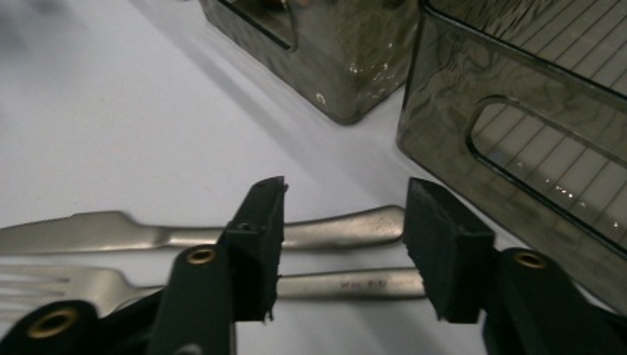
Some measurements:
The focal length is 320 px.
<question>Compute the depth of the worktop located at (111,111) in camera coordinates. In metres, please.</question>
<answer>Roughly 0.198 m.</answer>
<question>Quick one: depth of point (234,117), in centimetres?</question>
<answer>Roughly 18.6 cm.</answer>
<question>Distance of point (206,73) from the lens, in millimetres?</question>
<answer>Roughly 207 mm.</answer>
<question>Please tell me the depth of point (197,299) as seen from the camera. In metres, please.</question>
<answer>Roughly 0.056 m.</answer>
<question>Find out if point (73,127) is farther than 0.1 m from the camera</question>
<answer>Yes.</answer>
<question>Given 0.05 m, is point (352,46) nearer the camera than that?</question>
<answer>No.</answer>
